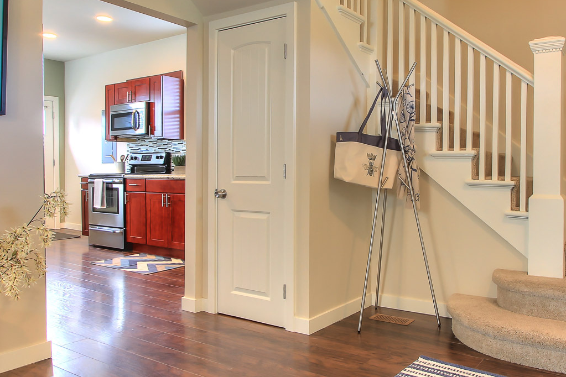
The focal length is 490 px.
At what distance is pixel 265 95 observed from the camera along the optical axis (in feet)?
10.5

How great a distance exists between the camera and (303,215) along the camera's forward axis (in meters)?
3.00

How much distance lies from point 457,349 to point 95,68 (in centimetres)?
691

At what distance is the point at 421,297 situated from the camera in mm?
3346

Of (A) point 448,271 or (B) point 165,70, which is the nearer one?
(A) point 448,271

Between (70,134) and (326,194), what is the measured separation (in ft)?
20.7

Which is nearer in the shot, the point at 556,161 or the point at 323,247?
the point at 556,161

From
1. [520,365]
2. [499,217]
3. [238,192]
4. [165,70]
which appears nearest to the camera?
[520,365]

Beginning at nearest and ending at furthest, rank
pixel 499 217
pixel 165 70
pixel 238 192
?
pixel 499 217
pixel 238 192
pixel 165 70

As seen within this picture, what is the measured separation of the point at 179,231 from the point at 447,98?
3502 mm

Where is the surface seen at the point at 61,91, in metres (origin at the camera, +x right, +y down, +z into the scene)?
(-3.46, -1.57, 8.29)

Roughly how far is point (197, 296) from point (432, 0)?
3.18 m

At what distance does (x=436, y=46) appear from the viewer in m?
3.07

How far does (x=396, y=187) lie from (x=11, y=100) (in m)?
2.23

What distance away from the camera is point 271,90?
10.3 feet

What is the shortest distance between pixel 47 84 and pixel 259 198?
247 inches

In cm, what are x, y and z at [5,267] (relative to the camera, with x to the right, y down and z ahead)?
(-123, 35, 242)

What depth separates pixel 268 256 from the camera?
3.21 meters

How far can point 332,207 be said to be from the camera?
316cm

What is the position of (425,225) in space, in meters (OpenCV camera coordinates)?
(1.00, 0.26, 3.30)

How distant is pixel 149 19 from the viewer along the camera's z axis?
5795 mm

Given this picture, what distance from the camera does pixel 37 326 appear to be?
2.76m
